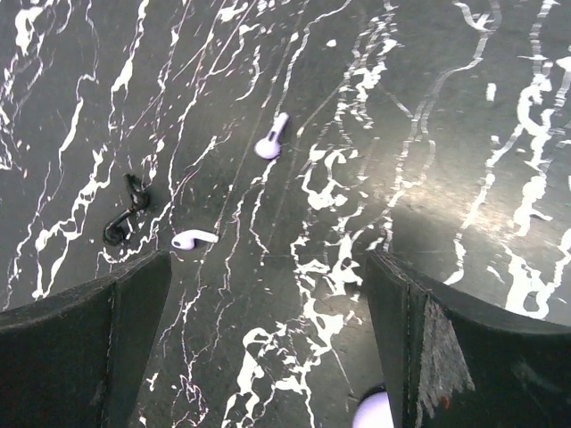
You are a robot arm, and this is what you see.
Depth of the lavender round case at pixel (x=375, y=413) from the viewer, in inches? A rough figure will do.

~8 inches

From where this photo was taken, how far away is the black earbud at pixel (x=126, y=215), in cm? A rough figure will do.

~28 centimeters

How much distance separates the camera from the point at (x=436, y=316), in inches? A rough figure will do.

~3 inches

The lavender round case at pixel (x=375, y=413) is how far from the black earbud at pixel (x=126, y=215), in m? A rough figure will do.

~0.23 meters

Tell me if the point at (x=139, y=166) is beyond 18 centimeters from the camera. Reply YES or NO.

YES

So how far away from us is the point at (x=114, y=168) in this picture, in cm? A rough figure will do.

~29 centimeters

